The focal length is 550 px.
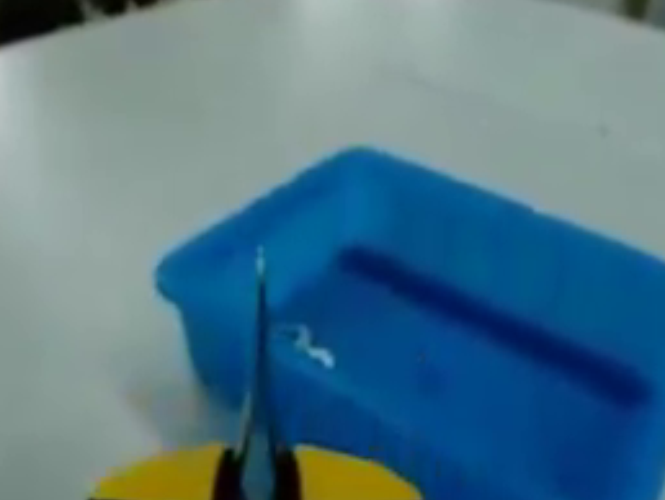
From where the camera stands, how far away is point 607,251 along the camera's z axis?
0.193 meters

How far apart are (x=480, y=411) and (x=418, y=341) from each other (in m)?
0.042

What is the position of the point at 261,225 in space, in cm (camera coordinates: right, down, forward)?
(-2.8, -1.0, 21.8)

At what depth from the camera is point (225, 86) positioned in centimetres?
46.6

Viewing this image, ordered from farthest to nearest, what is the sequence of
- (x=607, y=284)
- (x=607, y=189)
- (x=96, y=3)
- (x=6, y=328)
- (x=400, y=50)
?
(x=96, y=3)
(x=400, y=50)
(x=607, y=189)
(x=6, y=328)
(x=607, y=284)

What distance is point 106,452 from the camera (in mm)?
176

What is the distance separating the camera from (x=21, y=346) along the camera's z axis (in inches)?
8.35

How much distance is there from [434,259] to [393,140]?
163 mm

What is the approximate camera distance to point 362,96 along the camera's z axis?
45.0 centimetres

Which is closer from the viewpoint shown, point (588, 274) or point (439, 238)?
point (588, 274)

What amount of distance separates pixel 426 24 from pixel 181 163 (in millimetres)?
455

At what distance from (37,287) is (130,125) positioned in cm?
19.4

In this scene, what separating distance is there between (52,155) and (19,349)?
195 mm

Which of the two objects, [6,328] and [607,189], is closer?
[6,328]

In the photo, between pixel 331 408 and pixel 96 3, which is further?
pixel 96 3

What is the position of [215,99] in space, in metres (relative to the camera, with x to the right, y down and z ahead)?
(-0.098, -0.126, 0.439)

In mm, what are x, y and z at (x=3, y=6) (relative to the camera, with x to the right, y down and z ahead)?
(-1575, -1161, 2105)

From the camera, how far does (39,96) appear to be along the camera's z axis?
1.493 feet

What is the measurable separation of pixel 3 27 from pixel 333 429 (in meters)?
2.815

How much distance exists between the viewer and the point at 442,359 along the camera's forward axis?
0.717 feet

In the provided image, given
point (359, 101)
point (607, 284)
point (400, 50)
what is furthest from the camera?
point (400, 50)

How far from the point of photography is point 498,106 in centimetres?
44.0

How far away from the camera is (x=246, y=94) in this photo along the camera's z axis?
452 mm
